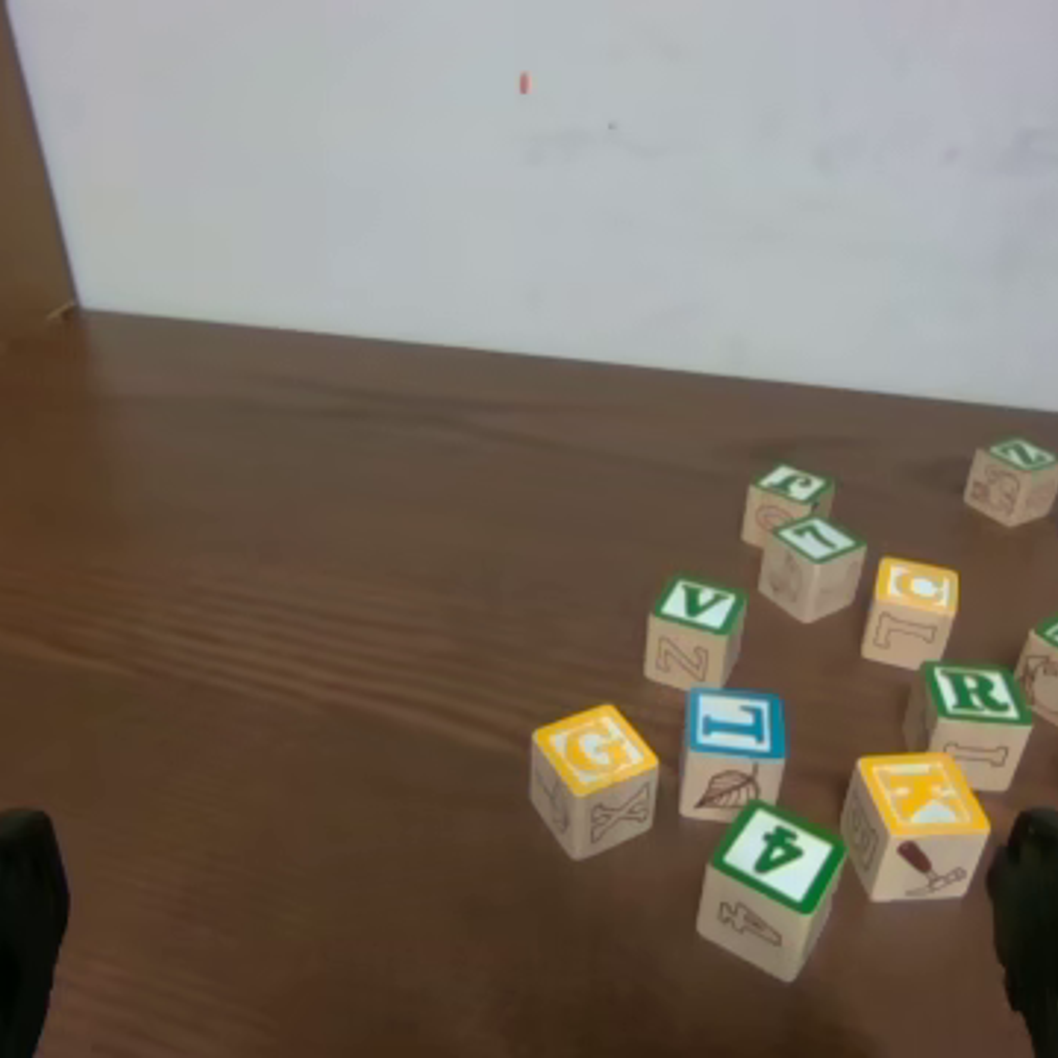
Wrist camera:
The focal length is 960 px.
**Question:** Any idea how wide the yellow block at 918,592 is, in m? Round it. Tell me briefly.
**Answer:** To grasp the yellow block at 918,592, the gripper must open about 0.03 m.

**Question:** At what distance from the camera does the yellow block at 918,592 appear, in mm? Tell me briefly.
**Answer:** The distance between the lens and the yellow block at 918,592 is 362 mm.

